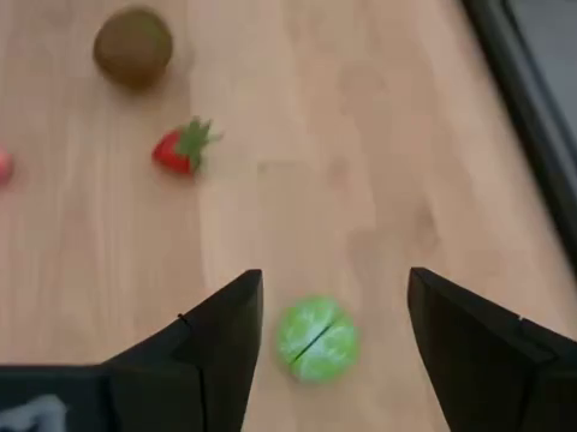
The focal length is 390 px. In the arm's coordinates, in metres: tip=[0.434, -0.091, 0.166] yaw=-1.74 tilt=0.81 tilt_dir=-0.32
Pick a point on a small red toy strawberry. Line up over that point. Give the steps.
Small red toy strawberry: pixel (177, 154)
Spot straight below the gripper: (276, 346)
Error right in the image ≈ -0.074 m
Error up in the image ≈ 0.126 m
Image right, in the arm's axes = (cos(yaw), sin(yaw)) = (cos(-1.74), sin(-1.74)) = (-0.168, -0.986)
Image up, in the arm's axes = (-sin(yaw), cos(yaw)) = (0.986, -0.168)
Move = error right · image right + error up · image up = -0.074 · (-0.168, -0.986) + 0.126 · (0.986, -0.168) = (0.137, 0.052) m
Goal = tip + move = (0.434, -0.091) + (0.137, 0.052) = (0.571, -0.039) m
Length of the move = √(0.137² + 0.052²) = 0.147 m
Lined up to begin with (within 0.02 m)? 0.147 ≥ 0.02, so no
